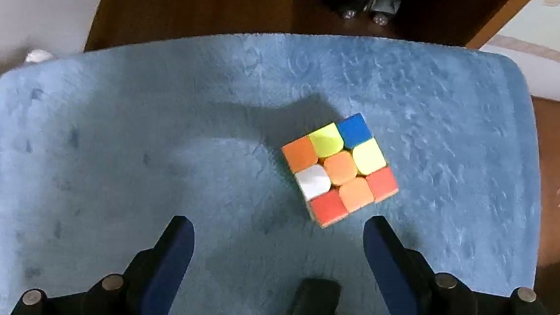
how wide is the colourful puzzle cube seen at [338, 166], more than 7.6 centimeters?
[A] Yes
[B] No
B

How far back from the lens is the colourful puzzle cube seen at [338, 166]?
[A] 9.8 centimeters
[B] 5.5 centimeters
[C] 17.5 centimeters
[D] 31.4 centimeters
C

